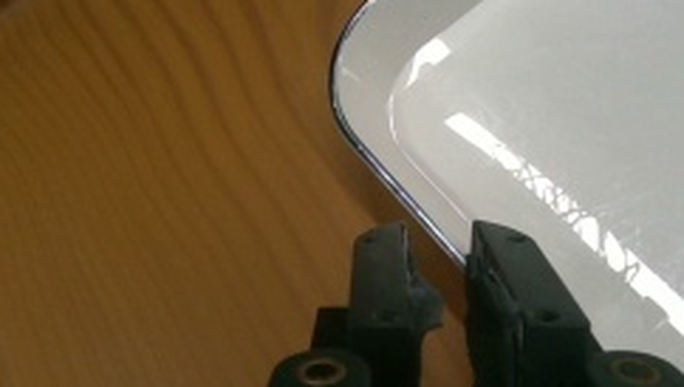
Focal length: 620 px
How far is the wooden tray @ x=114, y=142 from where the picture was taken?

About 0.187 m from the camera.

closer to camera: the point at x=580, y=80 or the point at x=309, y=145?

The point at x=580, y=80 is in front.

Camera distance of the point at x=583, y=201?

I'd estimate 0.127 m.

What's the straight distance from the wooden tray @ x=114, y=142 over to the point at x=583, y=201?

approx 0.133 m

